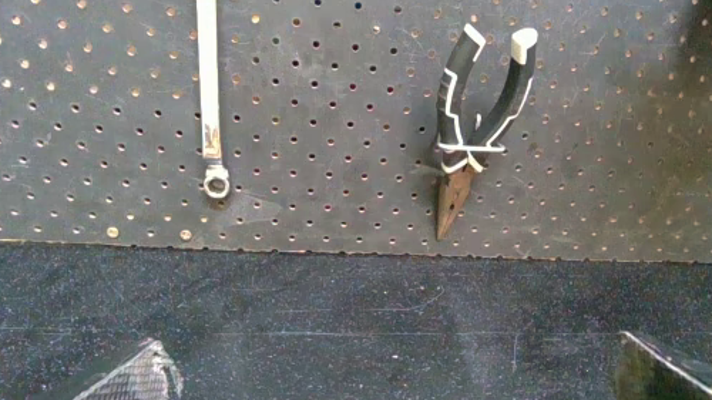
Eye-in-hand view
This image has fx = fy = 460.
distance from the surface at x=76, y=269 to the pliers located at x=454, y=195	27.8 centimetres
depth to the pliers located at x=454, y=195	34.0 centimetres
the surface at x=49, y=319 depth value	29.8 centimetres
the surface at x=529, y=256 observed depth	38.6 centimetres
the surface at x=601, y=215 → the surface at x=291, y=171 length	25.5 centimetres
measured distance the surface at x=695, y=171 to the surface at x=529, y=256	15.0 centimetres
point-to-point distance the surface at x=49, y=319–the surface at x=694, y=140	47.7 centimetres
